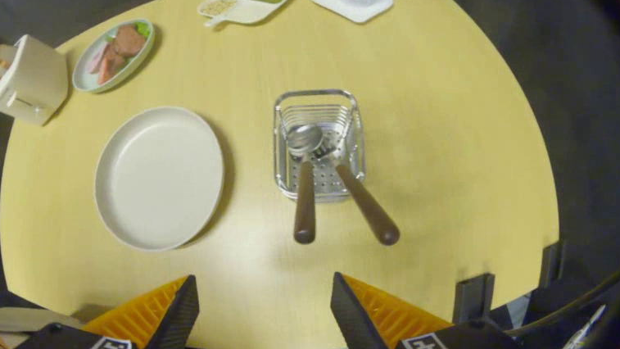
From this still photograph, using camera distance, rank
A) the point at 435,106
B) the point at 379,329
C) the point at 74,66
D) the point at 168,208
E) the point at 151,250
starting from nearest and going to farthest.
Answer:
the point at 379,329 < the point at 151,250 < the point at 168,208 < the point at 435,106 < the point at 74,66

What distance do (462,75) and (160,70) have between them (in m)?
0.50

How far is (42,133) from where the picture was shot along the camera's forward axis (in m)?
0.36

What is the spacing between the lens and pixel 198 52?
14.93 inches

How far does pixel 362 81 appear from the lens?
0.35 m

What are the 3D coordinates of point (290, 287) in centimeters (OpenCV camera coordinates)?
(-1.9, 15.0, 28.3)

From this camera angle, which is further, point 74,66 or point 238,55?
point 74,66

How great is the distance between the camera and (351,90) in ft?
1.13

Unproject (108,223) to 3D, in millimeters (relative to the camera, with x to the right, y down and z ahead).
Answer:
(-264, 73, 276)

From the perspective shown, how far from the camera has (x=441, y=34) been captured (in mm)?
373

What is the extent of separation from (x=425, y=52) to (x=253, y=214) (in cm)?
38.4

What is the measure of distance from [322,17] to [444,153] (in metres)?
0.32

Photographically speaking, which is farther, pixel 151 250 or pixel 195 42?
pixel 195 42

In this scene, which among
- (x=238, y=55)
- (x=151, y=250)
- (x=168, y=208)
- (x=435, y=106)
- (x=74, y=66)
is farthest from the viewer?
(x=74, y=66)

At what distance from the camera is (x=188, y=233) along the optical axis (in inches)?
11.34

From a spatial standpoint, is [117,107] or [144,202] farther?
[117,107]

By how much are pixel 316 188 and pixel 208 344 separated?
0.910 ft

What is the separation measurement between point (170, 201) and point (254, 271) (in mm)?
147

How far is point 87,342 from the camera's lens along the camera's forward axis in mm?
47

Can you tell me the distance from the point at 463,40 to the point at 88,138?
0.70 metres

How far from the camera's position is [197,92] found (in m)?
0.35

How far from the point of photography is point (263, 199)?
12.20 inches

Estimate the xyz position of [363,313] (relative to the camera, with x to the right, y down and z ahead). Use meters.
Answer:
(0.025, 0.067, 0.100)
